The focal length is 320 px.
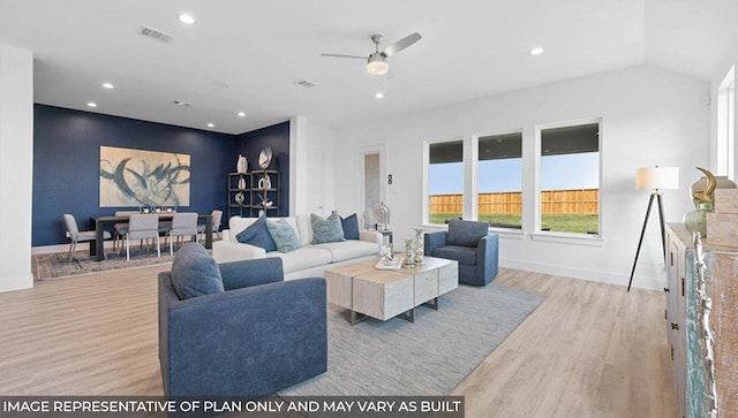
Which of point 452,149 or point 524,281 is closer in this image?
point 524,281

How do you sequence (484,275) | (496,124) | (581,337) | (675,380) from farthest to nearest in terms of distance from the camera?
(496,124)
(484,275)
(581,337)
(675,380)

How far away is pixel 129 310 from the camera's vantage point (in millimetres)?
3213

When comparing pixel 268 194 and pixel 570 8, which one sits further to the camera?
pixel 268 194

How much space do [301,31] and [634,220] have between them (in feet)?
15.5

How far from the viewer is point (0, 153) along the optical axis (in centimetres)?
379

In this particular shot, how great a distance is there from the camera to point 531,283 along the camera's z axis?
4.30 metres

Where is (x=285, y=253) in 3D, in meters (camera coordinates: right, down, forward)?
(-0.99, 0.53, 3.80)

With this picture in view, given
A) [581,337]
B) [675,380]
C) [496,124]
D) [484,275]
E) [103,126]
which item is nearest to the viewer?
[675,380]

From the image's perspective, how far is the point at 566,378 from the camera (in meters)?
2.06

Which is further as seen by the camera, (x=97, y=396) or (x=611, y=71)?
(x=611, y=71)

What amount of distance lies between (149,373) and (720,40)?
211 inches

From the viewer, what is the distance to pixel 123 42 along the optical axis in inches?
142

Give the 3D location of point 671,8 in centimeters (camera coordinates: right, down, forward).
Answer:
(258, -171, 275)

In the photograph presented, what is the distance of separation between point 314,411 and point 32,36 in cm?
483

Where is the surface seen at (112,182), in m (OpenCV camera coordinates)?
(-5.59, -0.58, 7.02)

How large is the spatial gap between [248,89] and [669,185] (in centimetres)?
578

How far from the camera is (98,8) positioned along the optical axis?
2.98 m

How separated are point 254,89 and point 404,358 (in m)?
4.69

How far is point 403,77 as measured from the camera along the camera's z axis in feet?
15.2

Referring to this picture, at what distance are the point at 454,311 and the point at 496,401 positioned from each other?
4.60 ft

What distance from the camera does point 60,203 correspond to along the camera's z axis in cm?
643

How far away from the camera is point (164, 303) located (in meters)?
1.74
